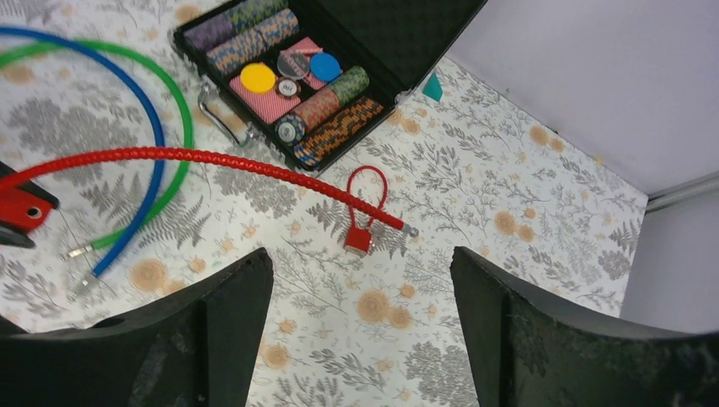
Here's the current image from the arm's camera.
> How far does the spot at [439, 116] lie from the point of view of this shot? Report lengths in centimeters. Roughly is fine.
64 cm
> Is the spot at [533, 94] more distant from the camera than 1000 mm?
no
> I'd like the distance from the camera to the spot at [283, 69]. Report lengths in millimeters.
565 mm
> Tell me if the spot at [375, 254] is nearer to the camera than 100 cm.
yes
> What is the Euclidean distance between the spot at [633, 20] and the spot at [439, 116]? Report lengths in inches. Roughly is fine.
12 in
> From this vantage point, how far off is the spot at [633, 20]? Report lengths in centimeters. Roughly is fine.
50 cm
